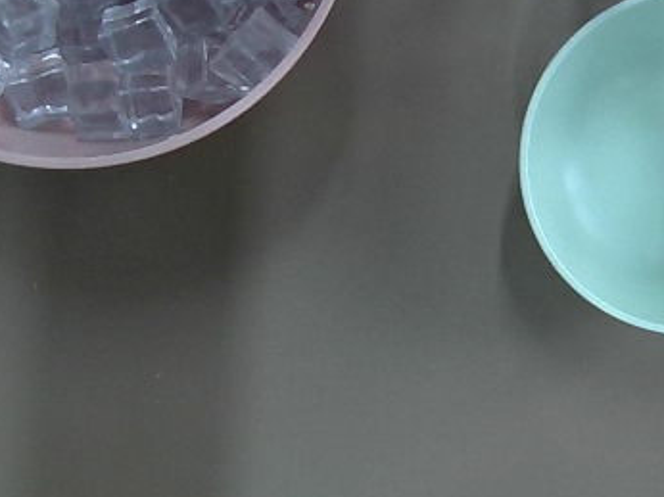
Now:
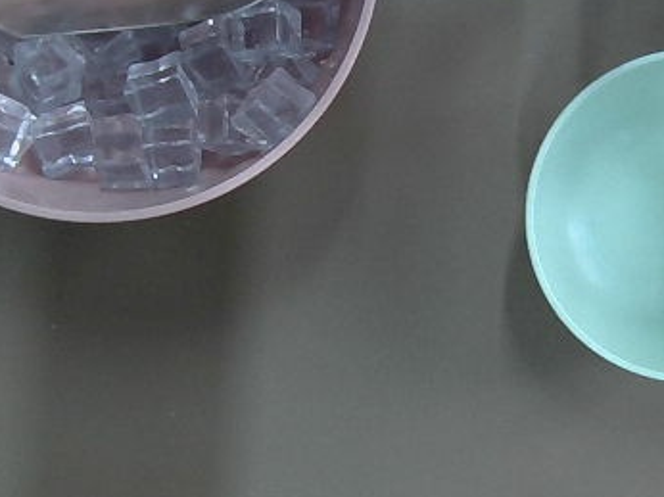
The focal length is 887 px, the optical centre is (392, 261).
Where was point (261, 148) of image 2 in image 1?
[243, 94]
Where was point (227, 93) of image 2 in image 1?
[206, 36]
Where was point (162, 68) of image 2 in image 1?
[137, 10]
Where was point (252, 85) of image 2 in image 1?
[232, 28]
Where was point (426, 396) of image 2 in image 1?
[421, 353]
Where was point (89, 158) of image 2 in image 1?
[64, 107]
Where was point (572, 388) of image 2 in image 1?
[571, 344]
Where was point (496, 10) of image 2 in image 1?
out of view
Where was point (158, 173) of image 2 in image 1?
[137, 123]
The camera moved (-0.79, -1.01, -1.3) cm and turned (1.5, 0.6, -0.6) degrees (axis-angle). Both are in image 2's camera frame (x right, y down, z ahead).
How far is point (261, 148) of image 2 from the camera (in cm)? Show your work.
Match in image 1: (243, 94)
Lens distortion: small
Without the rotation = (243, 94) rotated by (-1.5, -0.6, 0.6) degrees = (236, 116)
Parallax in y = 116 − 148 = -32 px
Pixels from centre = 116 − 261 = -145 px
Depth = (focal length × move down − pixels from centre × move ahead) ÷ parallax = (887 × (-1.01) − (-145) × (-1.3)) ÷ (-32) = (-895.87 − 188.5) ÷ (-32) = -1084.37 ÷ (-32) = 33.9 cm
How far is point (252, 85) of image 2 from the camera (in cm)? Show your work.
Match in image 1: (232, 28)
Lens distortion: small
Without the rotation = (232, 28) rotated by (-1.5, -0.6, 0.6) degrees = (226, 51)
Parallax in y = 51 − 85 = -34 px
Pixels from centre = 51 − 261 = -210 px
Depth = (focal length × move down − pixels from centre × move ahead) ÷ parallax = (887 × (-1.01) − (-210) × (-1.3)) ÷ (-34) = (-895.87 − 273) ÷ (-34) = -1168.87 ÷ (-34) = 34.4 cm
